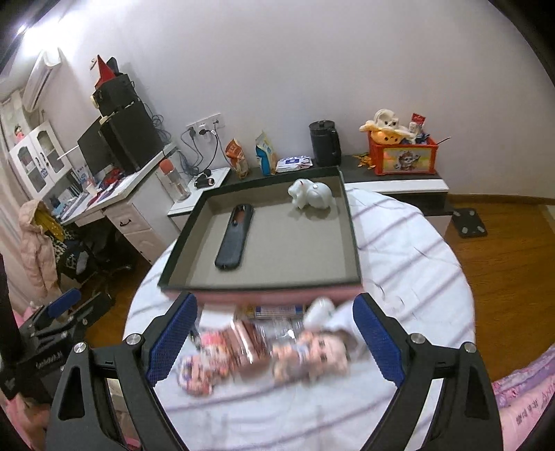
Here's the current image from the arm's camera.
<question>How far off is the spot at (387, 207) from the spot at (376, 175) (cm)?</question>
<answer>67.4 centimeters</answer>
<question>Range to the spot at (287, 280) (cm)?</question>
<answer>29.1 centimeters</answer>
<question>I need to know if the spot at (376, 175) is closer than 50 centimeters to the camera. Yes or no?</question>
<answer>no</answer>
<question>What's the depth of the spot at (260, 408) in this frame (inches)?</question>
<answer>7.2 inches</answer>
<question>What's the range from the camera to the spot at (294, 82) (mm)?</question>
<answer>838 millimeters</answer>
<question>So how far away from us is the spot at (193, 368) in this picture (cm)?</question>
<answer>21.3 centimeters</answer>
